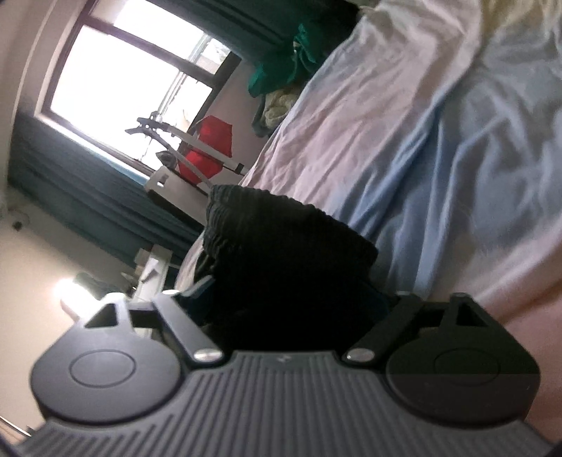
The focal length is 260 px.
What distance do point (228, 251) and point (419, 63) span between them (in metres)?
0.326

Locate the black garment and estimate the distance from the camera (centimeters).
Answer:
(281, 253), 12.3 centimeters

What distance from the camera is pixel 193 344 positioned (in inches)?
2.42

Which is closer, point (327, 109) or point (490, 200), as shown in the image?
point (490, 200)

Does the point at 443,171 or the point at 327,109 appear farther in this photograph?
the point at 327,109

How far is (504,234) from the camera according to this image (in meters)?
0.119

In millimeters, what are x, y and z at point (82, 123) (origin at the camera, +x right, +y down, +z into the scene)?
(-1676, -778, 1547)

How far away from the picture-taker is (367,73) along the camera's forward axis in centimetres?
36.6

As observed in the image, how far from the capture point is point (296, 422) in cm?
3.8

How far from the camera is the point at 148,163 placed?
184.6 centimetres

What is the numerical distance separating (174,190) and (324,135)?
96.5 cm

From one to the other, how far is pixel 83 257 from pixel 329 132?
85.52 inches

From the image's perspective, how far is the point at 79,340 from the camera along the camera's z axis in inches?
1.95

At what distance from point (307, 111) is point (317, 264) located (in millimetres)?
443

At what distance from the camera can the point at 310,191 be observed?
364 mm

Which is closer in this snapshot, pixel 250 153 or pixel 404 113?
pixel 404 113

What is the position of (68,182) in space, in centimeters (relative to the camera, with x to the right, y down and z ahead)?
(-174.5, -29.2, 153.3)

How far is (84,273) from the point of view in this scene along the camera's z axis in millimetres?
1482
